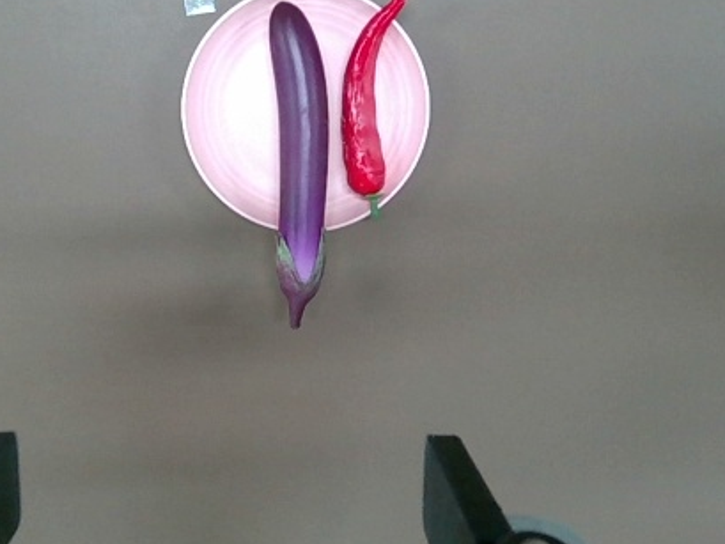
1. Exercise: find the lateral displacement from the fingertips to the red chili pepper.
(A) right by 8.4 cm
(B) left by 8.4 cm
A
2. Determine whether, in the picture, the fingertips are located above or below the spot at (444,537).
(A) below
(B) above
B
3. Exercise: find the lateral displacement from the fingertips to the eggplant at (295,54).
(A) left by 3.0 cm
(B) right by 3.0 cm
B
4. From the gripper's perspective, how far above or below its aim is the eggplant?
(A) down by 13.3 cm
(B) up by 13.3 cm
B
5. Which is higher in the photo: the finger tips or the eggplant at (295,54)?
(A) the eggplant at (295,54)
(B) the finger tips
A
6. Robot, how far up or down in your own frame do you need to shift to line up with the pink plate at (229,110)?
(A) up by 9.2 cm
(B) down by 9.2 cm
A
